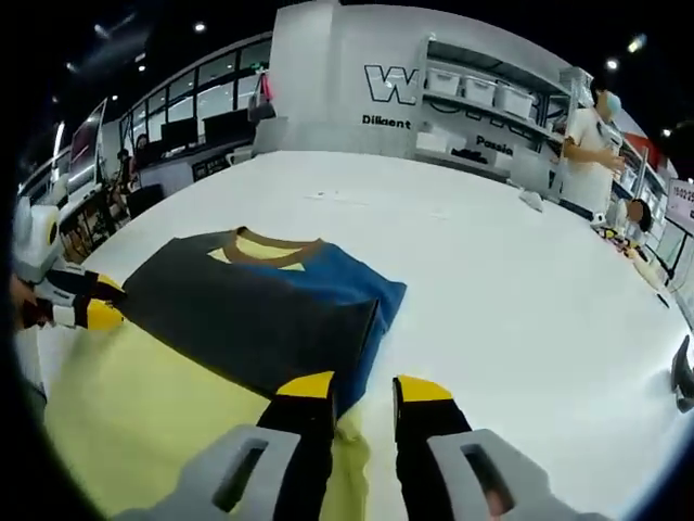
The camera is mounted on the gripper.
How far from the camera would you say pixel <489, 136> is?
Maybe 75.6 inches.
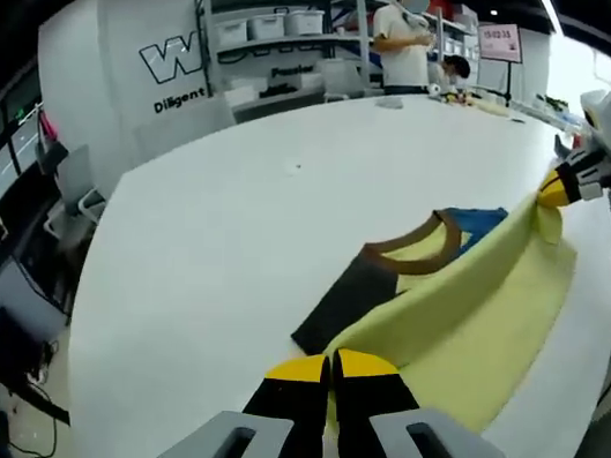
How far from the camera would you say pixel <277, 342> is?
Maybe 7.6 inches.
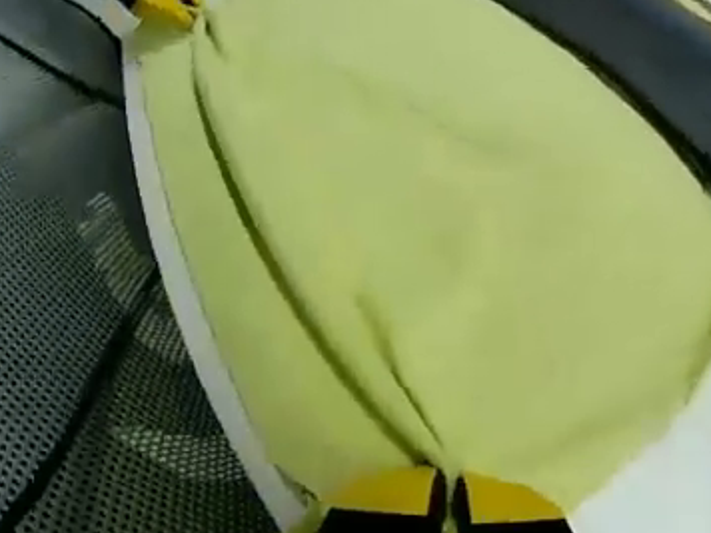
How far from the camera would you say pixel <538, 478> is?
Maybe 4.2 inches.
